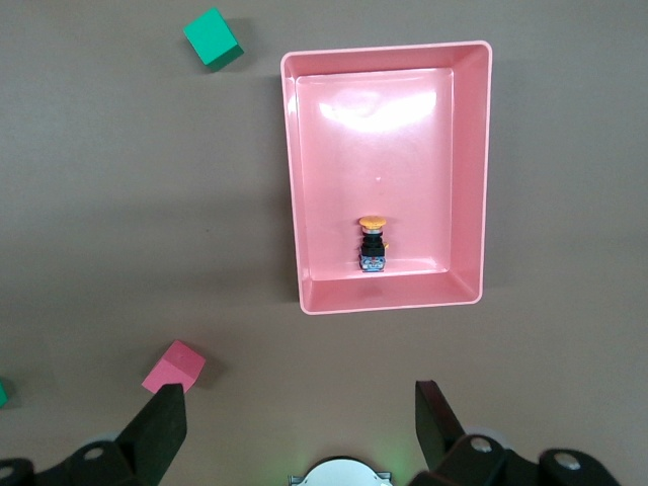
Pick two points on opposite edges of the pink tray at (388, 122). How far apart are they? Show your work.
True span ~ 32.4 cm
Opposite edges: (385, 48), (401, 307)
Apparent span = sqrt((401 - 385)**2 + (307 - 48)**2) = 259 px
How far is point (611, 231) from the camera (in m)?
0.599
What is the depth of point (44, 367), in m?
0.644
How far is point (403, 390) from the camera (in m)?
0.670
